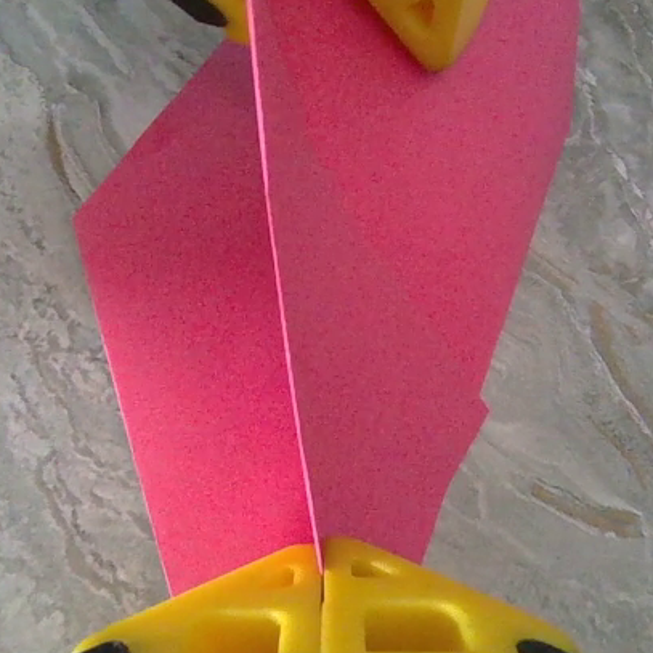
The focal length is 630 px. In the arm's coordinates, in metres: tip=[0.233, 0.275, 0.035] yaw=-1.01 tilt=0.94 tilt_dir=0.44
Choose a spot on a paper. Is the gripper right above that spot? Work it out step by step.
Paper: pixel (393, 180)
Going straight down, the gripper lands at: (303, 590)
Offset right in the image ≈ 0.011 m
Offset up in the image ≈ 0.062 m
Image right, in the arm's axes = (cos(yaw), sin(yaw)) = (cos(-1.01), sin(-1.01)) = (0.532, -0.847)
Image up, in the arm's axes = (-sin(yaw), cos(yaw)) = (0.847, 0.532)
Move = offset right * image right + offset up * image up = 0.011 * (0.532, -0.847) + 0.062 * (0.847, 0.532) = (0.058, 0.024) m
Target = tip + move = (0.233, 0.275) + (0.058, 0.024) = (0.291, 0.299) m
Length of the move = sqrt(0.058^2 + 0.024^2) = 0.063 m
Lined up (within 0.02 m)? 0.063 >= 0.02, so no
